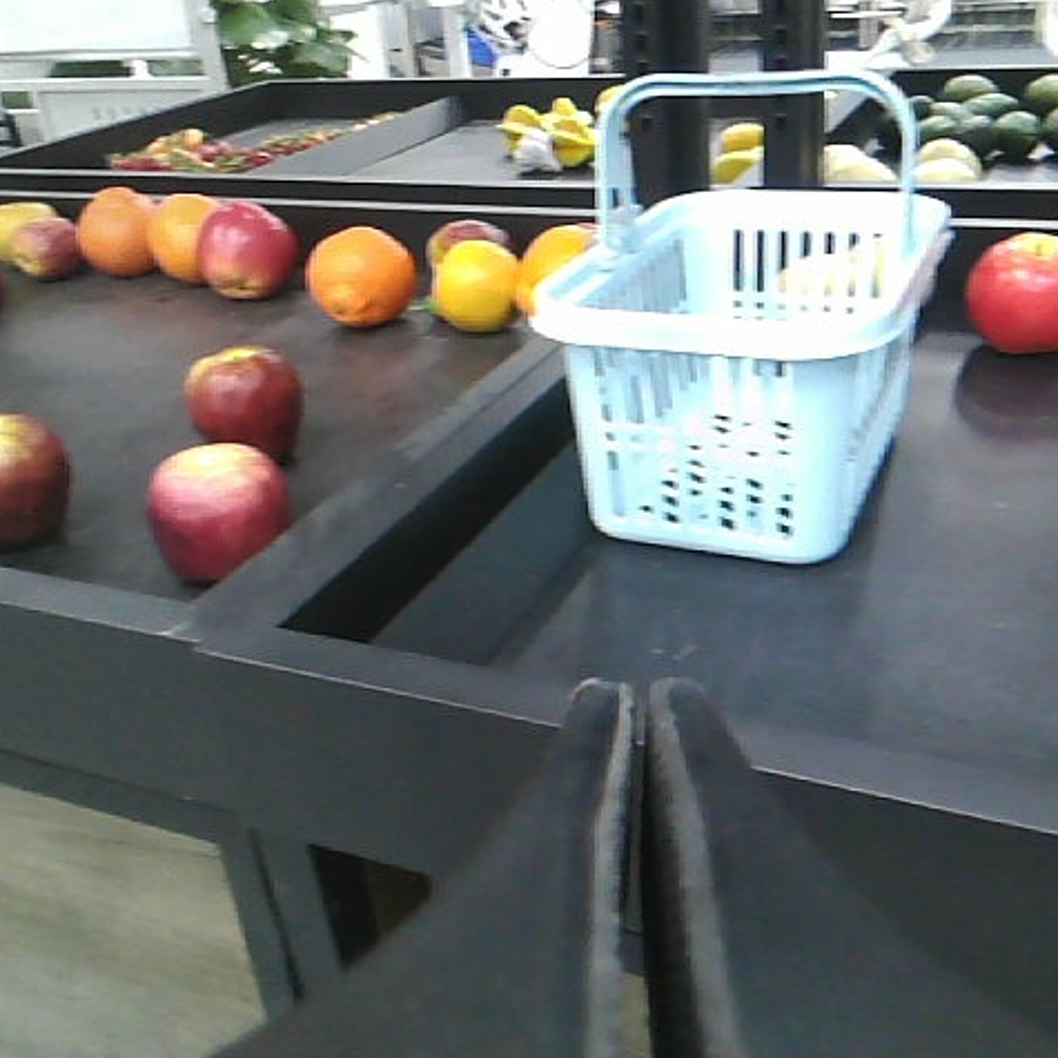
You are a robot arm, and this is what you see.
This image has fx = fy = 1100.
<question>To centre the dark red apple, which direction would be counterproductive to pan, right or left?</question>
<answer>right</answer>
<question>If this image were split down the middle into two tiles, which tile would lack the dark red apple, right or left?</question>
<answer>right</answer>
